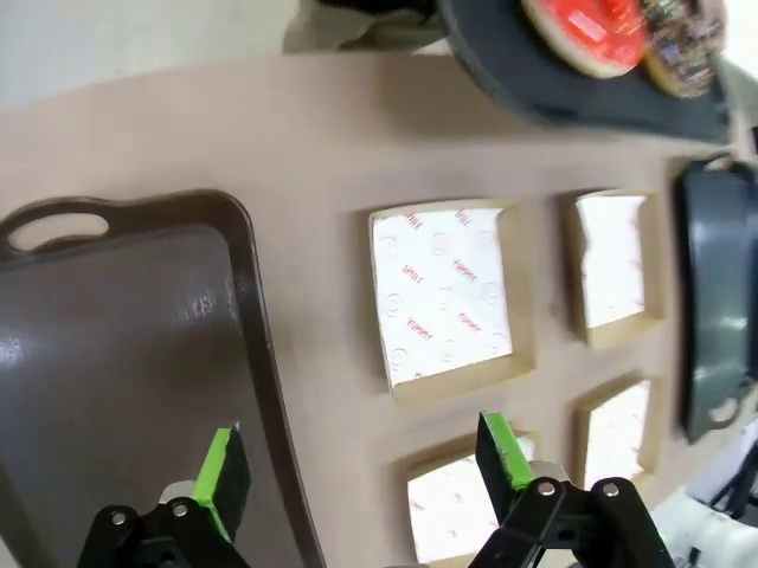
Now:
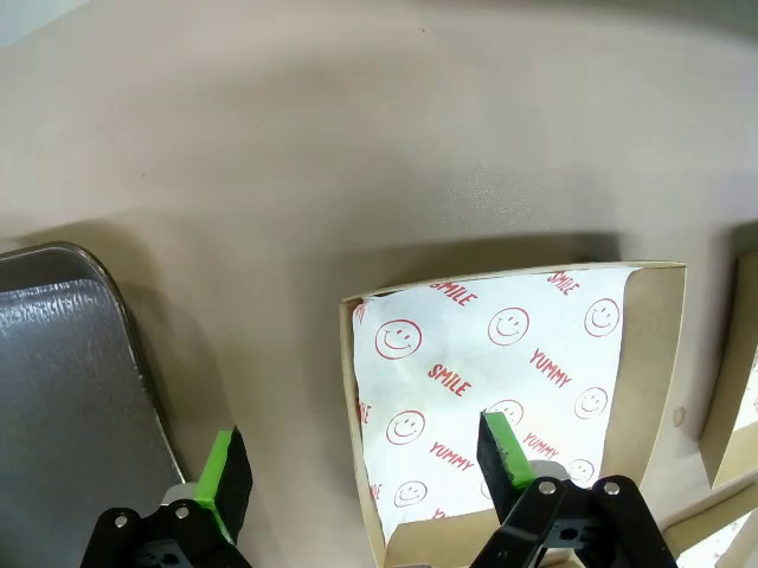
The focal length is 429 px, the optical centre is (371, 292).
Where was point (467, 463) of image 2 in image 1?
[428, 334]
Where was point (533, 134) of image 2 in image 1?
[440, 149]
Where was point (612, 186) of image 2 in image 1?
[481, 173]
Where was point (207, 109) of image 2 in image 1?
[287, 132]
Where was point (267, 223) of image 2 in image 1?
[318, 190]
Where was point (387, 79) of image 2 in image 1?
[374, 124]
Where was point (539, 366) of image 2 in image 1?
[458, 267]
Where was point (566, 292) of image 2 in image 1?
[465, 224]
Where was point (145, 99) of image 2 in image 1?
[251, 123]
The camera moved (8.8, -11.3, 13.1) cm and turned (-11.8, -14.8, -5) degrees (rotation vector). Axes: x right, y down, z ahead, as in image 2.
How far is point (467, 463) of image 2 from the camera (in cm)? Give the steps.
Same point in image 1: (428, 334)
Lens distortion: too large to triangulate
Depth ≈ 19.7 cm
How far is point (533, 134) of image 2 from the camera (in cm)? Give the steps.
Same point in image 1: (440, 149)
Lens distortion: too large to triangulate
Depth ≈ 15.2 cm
